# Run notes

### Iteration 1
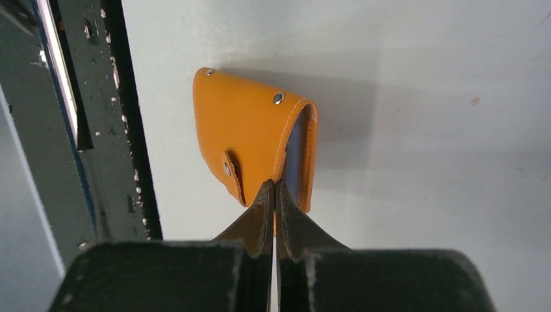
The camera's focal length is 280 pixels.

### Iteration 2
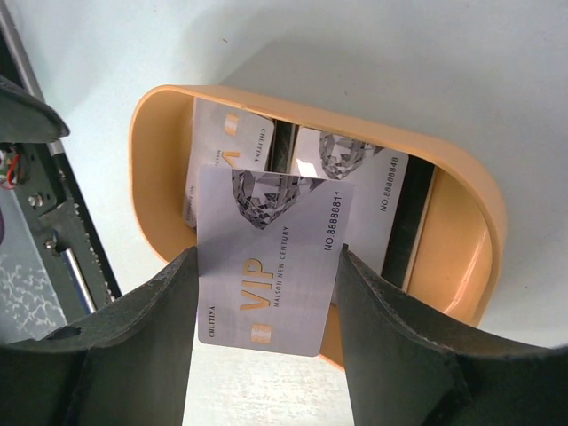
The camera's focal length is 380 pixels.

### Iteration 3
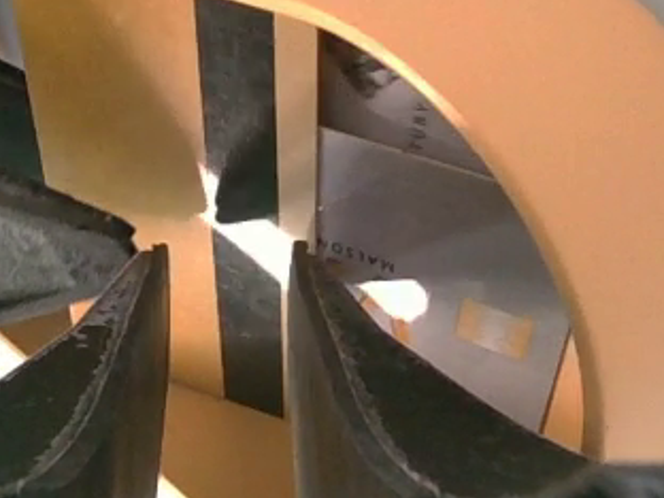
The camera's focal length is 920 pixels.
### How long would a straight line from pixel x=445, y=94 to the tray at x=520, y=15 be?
The distance is about 19 mm.

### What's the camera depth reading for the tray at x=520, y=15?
Its depth is about 97 mm.

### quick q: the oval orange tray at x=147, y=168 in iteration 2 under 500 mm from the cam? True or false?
true

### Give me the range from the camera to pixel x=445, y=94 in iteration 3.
It's about 84 mm away.

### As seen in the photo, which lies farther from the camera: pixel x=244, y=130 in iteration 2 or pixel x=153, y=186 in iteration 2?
Pixel x=153, y=186 in iteration 2 is deeper.

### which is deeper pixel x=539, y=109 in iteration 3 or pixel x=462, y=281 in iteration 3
Pixel x=462, y=281 in iteration 3, by depth.

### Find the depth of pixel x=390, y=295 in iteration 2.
98 mm from the camera.

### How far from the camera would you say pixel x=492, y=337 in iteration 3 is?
I'd say 141 mm.

